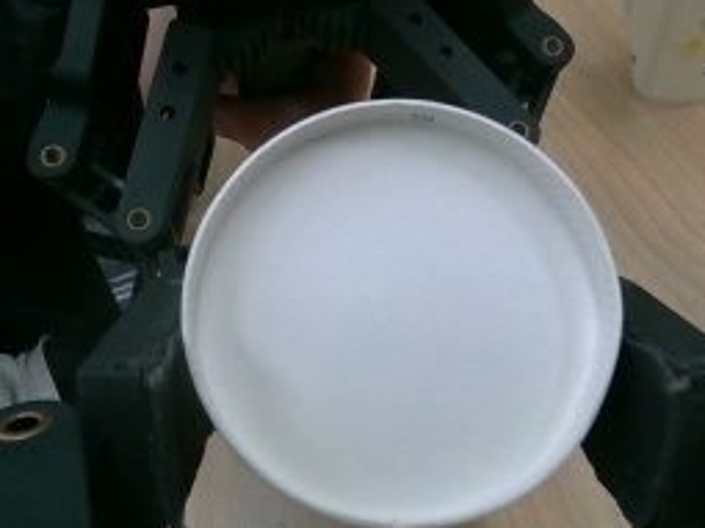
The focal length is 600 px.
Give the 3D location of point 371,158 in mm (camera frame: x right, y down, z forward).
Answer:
(2, -13, 74)

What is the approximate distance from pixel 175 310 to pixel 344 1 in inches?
3.52

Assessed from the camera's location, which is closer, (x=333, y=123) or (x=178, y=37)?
(x=333, y=123)

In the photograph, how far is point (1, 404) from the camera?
28.1cm

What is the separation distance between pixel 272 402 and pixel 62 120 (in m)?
0.084

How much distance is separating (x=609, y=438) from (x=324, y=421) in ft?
0.132

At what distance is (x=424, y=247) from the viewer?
0.074 meters

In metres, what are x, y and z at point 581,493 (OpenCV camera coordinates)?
(0.075, 0.076, 0.198)

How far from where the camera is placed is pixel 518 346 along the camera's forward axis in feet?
0.241

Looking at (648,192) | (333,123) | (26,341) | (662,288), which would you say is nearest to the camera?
(333,123)

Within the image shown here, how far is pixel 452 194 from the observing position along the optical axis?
0.074 meters

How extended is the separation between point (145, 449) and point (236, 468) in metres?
0.191

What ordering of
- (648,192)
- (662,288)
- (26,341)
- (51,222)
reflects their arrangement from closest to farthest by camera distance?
(662,288), (648,192), (26,341), (51,222)

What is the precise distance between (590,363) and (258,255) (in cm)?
4.2

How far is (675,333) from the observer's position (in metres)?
0.077

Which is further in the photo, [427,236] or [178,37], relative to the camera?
[178,37]

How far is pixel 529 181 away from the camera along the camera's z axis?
74 mm

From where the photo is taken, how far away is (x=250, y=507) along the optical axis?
0.232 m

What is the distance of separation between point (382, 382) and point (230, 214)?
0.091 feet

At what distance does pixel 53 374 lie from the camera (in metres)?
0.320

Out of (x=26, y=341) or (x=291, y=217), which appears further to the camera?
(x=26, y=341)

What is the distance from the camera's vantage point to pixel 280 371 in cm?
7.3

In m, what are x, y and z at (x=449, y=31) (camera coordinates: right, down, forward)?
(0.021, -0.051, 0.134)
